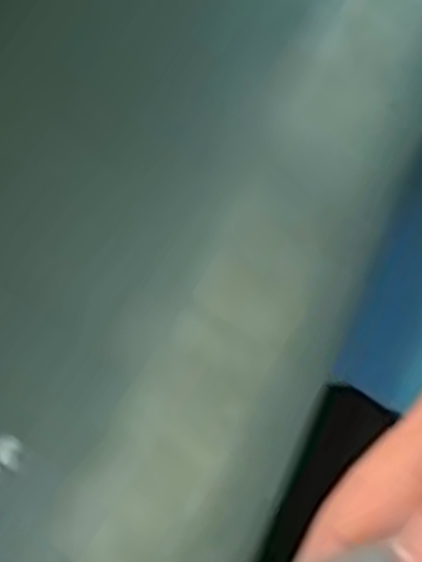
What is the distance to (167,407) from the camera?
31.2cm

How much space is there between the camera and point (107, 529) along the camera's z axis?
0.291 meters

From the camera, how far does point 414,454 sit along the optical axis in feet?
0.778

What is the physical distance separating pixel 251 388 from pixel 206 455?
0.024 metres

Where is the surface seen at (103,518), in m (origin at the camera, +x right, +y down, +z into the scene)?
(-0.029, 0.064, 0.293)

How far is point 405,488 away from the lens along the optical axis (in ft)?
0.769

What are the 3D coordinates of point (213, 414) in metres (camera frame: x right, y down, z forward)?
(0.001, 0.039, 0.308)

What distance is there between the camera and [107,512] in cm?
29.4

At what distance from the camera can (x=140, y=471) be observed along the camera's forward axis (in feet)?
0.987

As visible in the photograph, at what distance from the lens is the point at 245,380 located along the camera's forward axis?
31.2 centimetres

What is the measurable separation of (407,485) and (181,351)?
10.4cm

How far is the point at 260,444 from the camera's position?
0.301m

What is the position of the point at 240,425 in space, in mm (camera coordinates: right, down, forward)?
(9, 42, 305)

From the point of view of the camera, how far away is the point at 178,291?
0.331m
